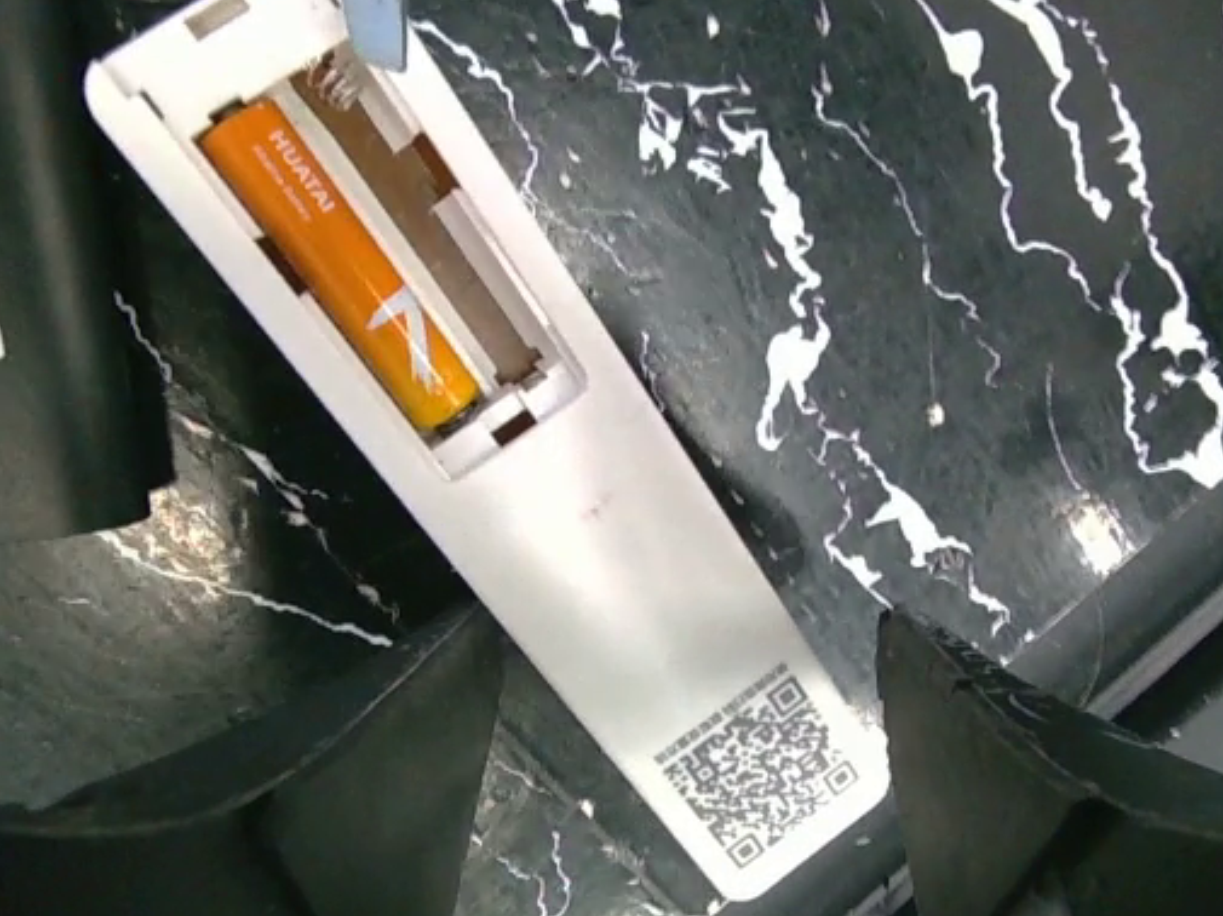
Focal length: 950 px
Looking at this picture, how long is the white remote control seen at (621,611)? 15.1 cm.
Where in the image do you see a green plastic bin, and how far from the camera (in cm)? I can't answer that: there isn't a green plastic bin in the photo.
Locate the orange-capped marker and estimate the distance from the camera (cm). I can't find the orange-capped marker in this picture.
